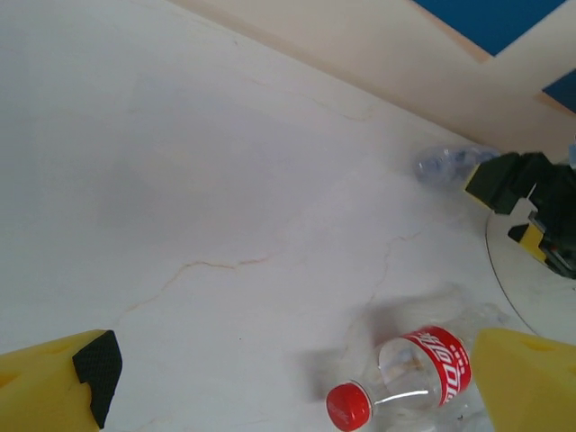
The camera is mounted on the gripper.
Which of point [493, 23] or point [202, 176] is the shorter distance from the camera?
point [202, 176]

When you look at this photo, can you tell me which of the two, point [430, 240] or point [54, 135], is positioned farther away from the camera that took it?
point [430, 240]

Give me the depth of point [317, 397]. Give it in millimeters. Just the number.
280

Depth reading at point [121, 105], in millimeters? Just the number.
295

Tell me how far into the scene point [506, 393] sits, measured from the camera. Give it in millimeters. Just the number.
80

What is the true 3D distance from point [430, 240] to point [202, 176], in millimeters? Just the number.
295

